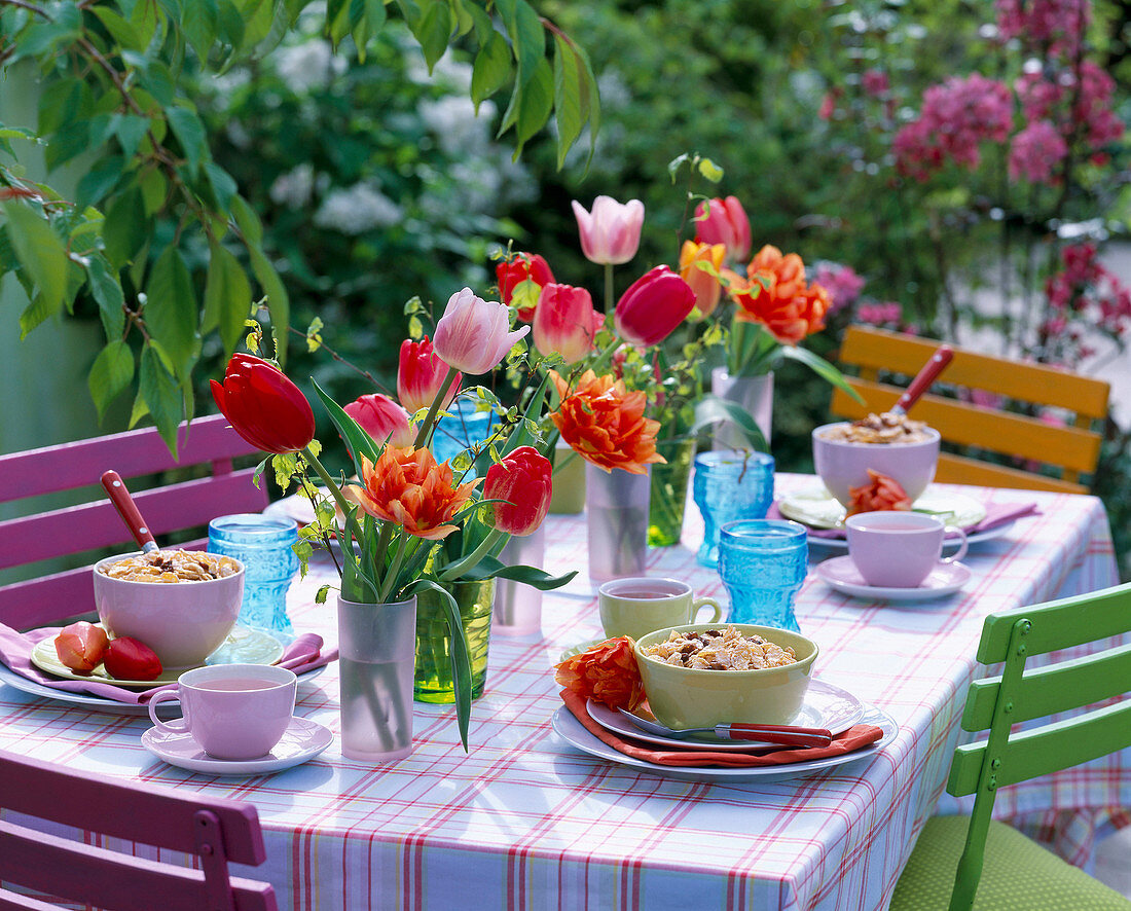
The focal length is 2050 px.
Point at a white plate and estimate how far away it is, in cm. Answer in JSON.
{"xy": [721, 776], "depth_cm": 157.1}
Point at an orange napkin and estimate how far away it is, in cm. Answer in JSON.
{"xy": [722, 760], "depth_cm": 157.0}
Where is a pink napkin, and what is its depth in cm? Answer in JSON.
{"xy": [983, 525], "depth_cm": 222.7}
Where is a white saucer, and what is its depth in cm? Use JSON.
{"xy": [807, 717], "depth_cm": 167.2}
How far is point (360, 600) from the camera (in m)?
1.603
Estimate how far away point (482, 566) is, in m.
1.721
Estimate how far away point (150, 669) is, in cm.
172.1
